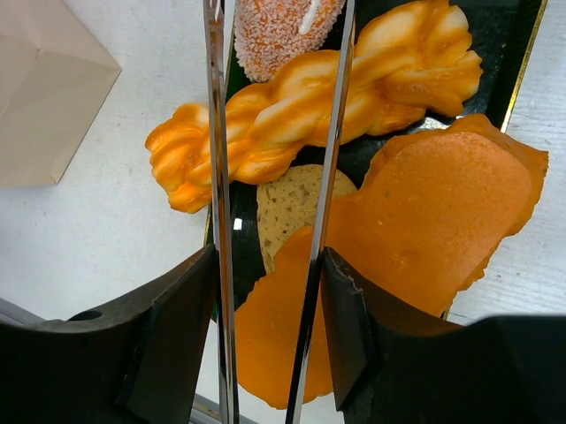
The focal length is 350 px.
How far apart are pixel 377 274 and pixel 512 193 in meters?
0.075

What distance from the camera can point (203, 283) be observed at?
121mm

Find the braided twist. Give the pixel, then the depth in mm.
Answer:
(301,110), 205 mm

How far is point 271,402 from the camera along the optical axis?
22.5cm

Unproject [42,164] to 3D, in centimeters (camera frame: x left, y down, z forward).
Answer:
(23.8, -5.2, 33.9)

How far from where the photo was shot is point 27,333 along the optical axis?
0.042 meters

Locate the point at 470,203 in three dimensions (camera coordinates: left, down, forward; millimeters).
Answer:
(-90, -7, 167)

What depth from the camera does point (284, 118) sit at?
8.15 inches

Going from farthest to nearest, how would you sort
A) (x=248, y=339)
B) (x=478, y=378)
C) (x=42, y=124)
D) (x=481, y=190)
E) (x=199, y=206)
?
(x=42, y=124) > (x=199, y=206) > (x=248, y=339) > (x=481, y=190) > (x=478, y=378)

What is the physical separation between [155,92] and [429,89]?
0.750ft

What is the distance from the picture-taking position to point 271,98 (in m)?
0.219

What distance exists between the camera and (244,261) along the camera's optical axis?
28.8 centimetres

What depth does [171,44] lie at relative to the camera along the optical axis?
29.0cm

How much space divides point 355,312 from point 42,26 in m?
0.321

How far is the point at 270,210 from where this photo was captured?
0.810ft

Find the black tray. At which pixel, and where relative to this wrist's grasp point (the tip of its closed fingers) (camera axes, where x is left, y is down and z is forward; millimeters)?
(517, 53), offset (-134, -106, 37)

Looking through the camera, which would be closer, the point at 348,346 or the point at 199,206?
the point at 348,346

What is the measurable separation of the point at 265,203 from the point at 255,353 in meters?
0.101

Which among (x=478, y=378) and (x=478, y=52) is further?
(x=478, y=52)
